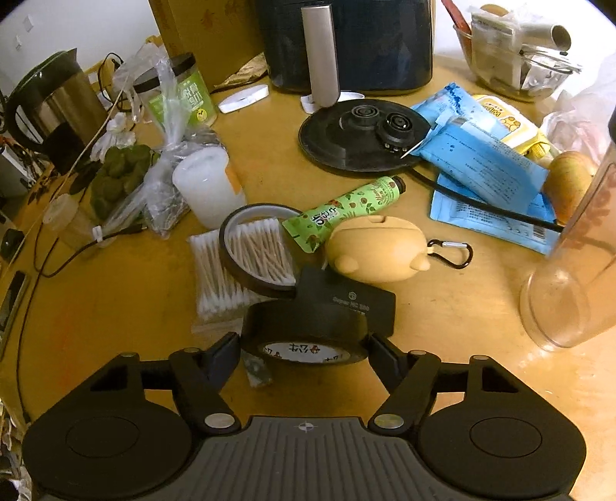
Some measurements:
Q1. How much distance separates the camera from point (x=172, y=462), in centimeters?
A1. 4.2

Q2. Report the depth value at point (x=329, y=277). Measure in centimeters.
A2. 17.8

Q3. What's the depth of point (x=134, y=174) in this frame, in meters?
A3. 0.290

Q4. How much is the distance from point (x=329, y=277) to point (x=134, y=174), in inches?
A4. 10.8

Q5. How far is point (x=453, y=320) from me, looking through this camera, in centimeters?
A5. 18.4

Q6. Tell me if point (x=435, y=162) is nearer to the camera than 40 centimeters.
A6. yep

